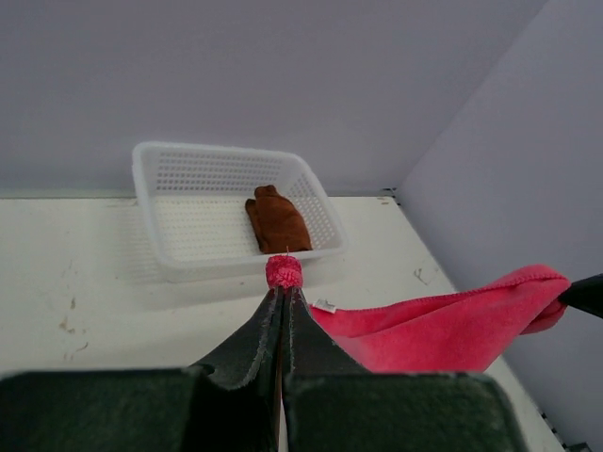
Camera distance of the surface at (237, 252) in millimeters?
683
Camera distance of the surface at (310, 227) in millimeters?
743
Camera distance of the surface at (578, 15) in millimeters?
714
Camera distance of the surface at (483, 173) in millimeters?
888
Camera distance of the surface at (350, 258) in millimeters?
813
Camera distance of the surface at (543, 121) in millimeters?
775
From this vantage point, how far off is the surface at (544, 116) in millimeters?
773
